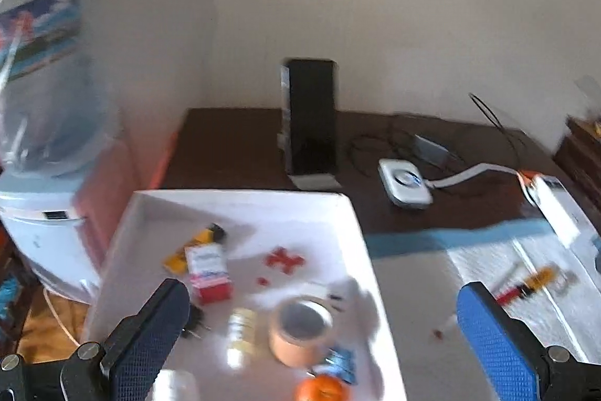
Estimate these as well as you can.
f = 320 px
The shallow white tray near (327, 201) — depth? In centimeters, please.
Around 38 centimeters
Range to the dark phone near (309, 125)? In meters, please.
Around 0.43 meters
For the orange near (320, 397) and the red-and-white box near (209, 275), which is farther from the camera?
The red-and-white box
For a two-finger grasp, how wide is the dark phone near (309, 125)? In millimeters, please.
Around 73 millimeters
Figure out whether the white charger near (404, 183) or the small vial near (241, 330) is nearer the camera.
The small vial
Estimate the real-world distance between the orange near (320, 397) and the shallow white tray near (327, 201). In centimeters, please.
Around 22 centimeters
